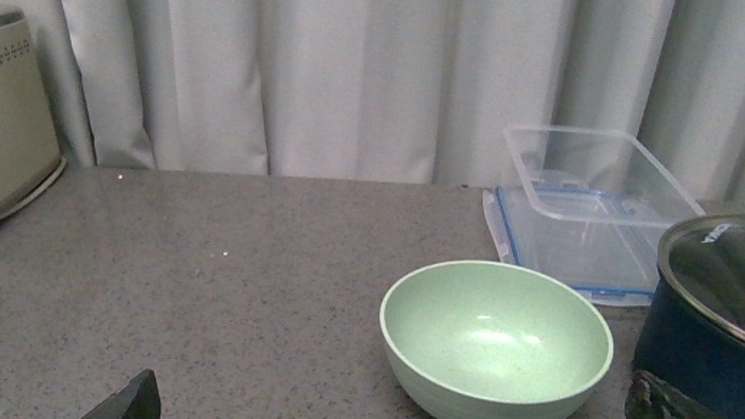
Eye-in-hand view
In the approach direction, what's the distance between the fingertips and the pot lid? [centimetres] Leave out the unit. 23.8
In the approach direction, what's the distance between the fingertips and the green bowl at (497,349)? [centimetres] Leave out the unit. 23.6
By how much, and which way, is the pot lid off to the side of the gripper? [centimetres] right 24.4
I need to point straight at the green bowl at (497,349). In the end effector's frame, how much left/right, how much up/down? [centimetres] right 10.5 / down 18.4
